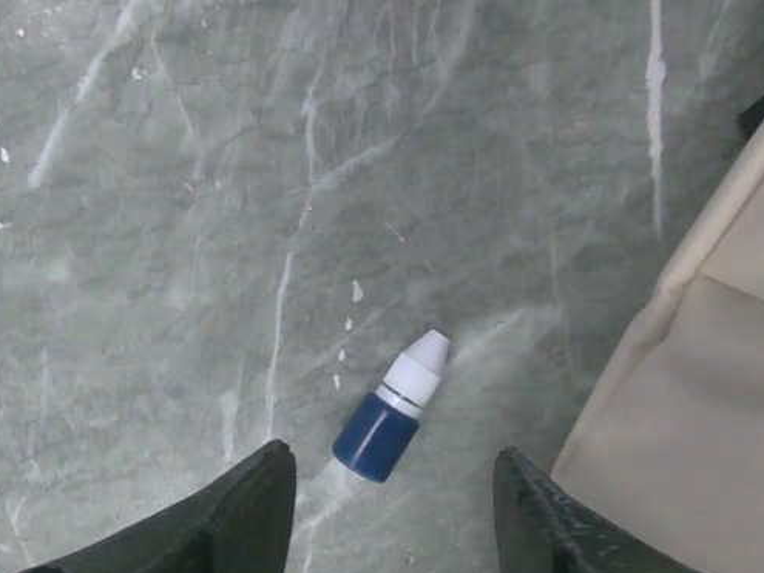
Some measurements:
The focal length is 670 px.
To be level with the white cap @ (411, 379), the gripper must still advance 2.0 inches.
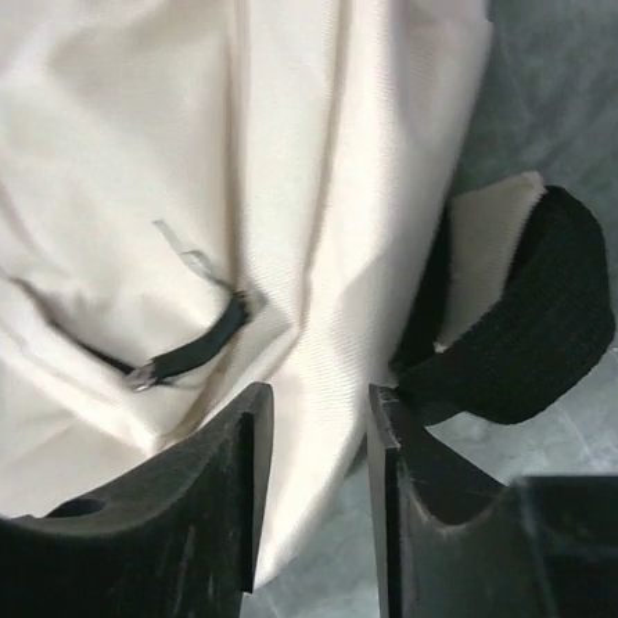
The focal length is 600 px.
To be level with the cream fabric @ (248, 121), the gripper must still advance 2.9 inches.
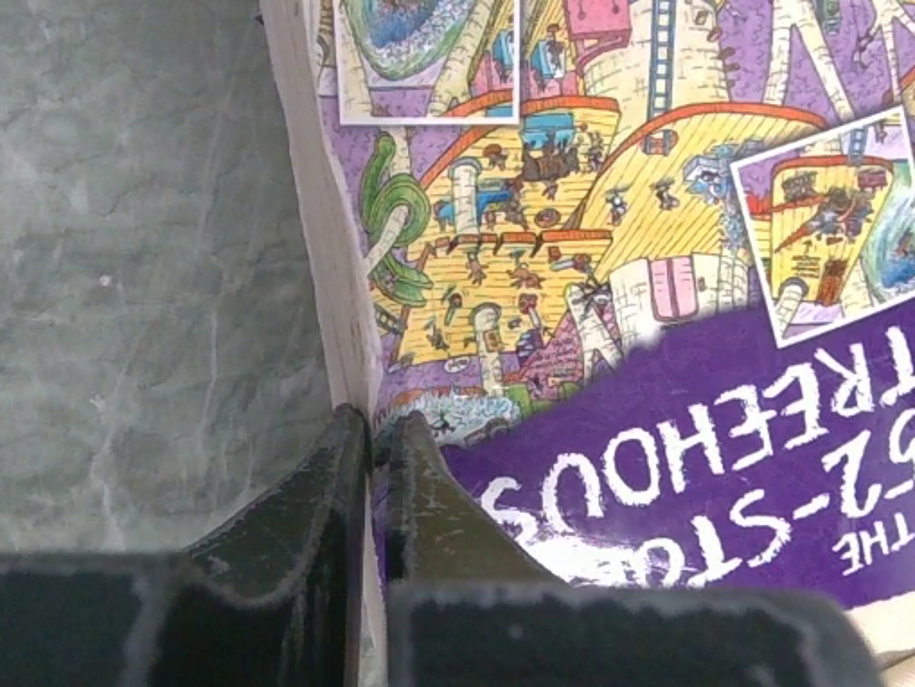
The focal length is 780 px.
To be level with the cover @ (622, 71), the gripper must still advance 1.8 inches.
